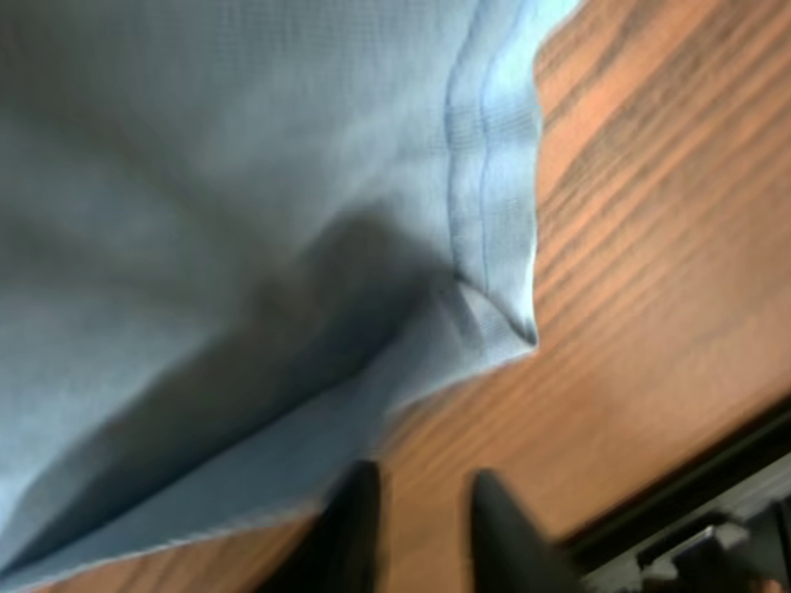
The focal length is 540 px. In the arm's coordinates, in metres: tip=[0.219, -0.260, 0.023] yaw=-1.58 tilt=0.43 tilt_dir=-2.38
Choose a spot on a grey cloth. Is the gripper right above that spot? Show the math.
Grey cloth: at (216, 178)
Spot straight below the gripper: (378, 346)
Error right in the picture: about -0.023 m
Error up in the picture: about 0.047 m
Picture right, in the arm's axes = (cos(yaw), sin(yaw)) = (cos(-1.58), sin(-1.58)) = (-0.009, -1.000)
Picture up, in the arm's axes = (-sin(yaw), cos(yaw)) = (1.000, -0.009)
Move = error right * picture right + error up * picture up = -0.023 * (-0.009, -1.000) + 0.047 * (1.000, -0.009) = (0.047, 0.023) m
Target = tip + move = (0.219, -0.260) + (0.047, 0.023) = (0.266, -0.237) m
Distance to move = sqrt(0.047^2 + 0.023^2) = 0.052 m
Lined up (within 0.02 m)? 0.052 >= 0.02, so no
